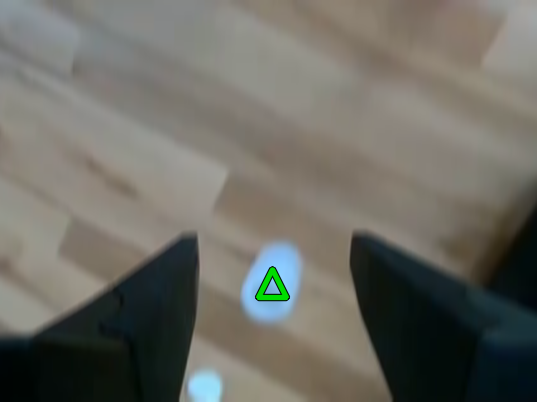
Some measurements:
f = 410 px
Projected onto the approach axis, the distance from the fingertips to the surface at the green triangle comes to 4.1 in.
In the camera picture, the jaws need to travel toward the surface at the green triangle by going down.
